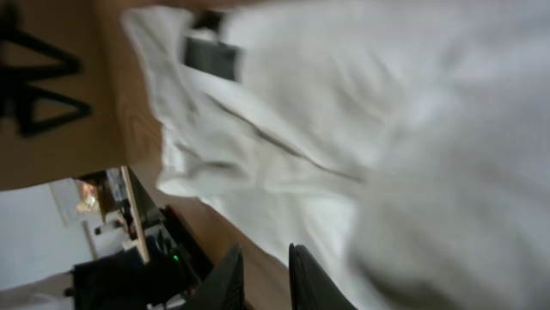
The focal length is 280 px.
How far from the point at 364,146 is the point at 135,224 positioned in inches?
82.55

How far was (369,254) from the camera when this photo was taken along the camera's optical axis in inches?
6.10

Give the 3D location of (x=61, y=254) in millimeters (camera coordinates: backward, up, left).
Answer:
(-2157, -781, 1648)

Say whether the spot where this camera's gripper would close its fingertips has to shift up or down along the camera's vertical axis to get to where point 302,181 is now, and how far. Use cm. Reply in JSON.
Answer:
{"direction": "up", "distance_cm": 2.0}

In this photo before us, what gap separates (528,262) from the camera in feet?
0.318

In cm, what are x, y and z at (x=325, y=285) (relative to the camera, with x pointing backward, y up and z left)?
(-6.4, -3.0, -1.2)

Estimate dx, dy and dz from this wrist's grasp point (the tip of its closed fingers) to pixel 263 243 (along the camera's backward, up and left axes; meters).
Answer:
(-0.136, -0.039, 0.007)

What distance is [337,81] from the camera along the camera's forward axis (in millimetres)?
130

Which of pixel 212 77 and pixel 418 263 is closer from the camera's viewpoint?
pixel 418 263

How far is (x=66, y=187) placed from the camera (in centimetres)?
197.9

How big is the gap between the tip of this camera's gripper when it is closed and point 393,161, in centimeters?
7.3

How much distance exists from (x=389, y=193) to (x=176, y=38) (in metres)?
0.213

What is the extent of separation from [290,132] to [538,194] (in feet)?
0.337

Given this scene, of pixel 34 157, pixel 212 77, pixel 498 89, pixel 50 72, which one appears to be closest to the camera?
pixel 498 89

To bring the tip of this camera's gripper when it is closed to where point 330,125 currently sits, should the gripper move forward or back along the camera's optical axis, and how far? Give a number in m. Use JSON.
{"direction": "forward", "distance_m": 0.039}

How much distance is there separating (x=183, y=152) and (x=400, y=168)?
0.234 m

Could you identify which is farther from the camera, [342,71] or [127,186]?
[127,186]

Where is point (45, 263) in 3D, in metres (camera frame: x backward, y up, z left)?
(-2.115, -0.839, 1.734)

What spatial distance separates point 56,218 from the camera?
6.767ft

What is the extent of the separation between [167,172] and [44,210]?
2.311 m

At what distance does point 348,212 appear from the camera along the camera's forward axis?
0.158 metres

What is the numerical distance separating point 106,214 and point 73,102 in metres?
1.946

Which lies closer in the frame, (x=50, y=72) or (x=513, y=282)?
(x=513, y=282)

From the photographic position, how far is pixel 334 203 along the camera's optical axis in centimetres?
15.4

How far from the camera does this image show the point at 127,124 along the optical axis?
0.681 metres

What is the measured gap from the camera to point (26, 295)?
31.4 centimetres

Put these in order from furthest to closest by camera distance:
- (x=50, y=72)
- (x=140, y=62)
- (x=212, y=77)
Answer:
(x=140, y=62) > (x=50, y=72) > (x=212, y=77)
